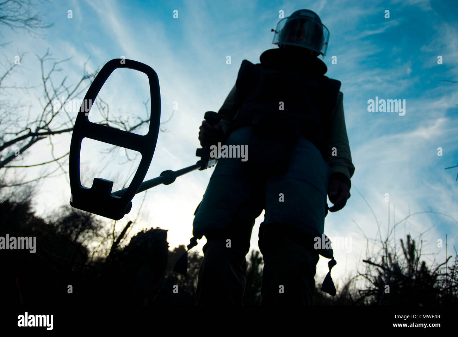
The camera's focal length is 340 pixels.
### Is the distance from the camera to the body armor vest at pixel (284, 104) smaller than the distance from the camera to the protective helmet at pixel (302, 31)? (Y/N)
Y

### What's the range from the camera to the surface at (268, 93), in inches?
58.0

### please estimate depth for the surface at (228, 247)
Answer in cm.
122.5

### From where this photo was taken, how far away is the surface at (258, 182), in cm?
137.6

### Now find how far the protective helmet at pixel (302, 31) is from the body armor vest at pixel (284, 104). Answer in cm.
57.1

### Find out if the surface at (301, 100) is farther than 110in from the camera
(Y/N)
N

